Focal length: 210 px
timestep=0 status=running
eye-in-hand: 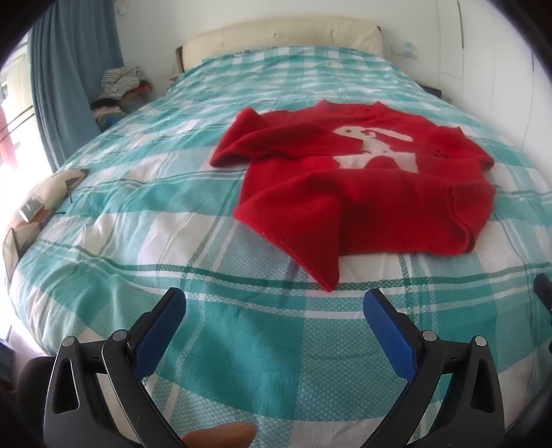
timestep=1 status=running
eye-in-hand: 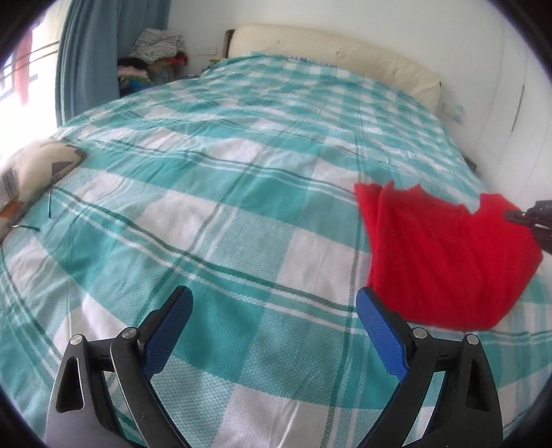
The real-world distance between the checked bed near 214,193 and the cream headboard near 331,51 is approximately 56.9 in.
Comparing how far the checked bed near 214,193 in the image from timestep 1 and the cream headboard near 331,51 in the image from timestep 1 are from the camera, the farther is the cream headboard.
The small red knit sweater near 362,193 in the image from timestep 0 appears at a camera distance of 6.6 in.
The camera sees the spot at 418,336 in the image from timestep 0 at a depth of 2.4 in.
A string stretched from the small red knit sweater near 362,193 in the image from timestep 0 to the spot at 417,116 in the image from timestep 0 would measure 13.9 in.
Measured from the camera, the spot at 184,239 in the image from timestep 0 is 7.6 in away.
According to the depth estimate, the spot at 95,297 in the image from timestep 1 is 5.5 in from the camera.
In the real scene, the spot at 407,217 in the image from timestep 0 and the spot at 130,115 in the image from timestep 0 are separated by 53.7 in, point to point.
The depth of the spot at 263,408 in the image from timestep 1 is 4.3 in.
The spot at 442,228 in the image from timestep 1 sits 9.3 in from the camera.
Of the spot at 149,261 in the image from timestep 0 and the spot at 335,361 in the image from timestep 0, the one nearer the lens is the spot at 335,361 in the image from timestep 0.
